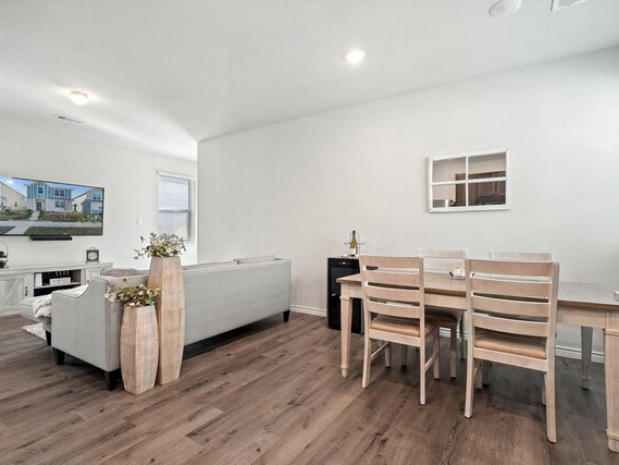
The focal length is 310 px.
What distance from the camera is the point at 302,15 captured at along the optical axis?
7.84ft

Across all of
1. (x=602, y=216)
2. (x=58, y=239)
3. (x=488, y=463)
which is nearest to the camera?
(x=488, y=463)

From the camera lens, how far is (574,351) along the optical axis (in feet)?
9.24

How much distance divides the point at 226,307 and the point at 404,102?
3.07 meters

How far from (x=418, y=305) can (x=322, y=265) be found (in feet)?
7.16

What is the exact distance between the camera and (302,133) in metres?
4.53

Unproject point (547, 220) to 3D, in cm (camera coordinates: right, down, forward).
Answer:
(229, -11, 293)

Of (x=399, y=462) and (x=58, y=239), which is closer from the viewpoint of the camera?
(x=399, y=462)

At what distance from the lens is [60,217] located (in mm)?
5171

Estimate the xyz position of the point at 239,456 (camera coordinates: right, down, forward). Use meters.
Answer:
(-0.35, 1.14, 1.60)

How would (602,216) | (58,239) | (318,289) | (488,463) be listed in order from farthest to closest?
(58,239), (318,289), (602,216), (488,463)

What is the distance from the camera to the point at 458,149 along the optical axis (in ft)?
11.0

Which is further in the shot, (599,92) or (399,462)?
(599,92)

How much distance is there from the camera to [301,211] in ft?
14.9

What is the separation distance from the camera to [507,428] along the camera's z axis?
180cm

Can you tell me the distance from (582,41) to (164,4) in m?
3.42

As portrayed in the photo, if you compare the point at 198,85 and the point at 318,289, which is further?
the point at 318,289

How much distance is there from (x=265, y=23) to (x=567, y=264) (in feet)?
11.1

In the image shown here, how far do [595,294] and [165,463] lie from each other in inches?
103

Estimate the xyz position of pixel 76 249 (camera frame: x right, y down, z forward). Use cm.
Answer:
(-397, 30, 545)

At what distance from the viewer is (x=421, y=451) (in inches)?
63.6

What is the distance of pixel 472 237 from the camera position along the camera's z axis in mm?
3276

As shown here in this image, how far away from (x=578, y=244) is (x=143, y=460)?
12.0ft
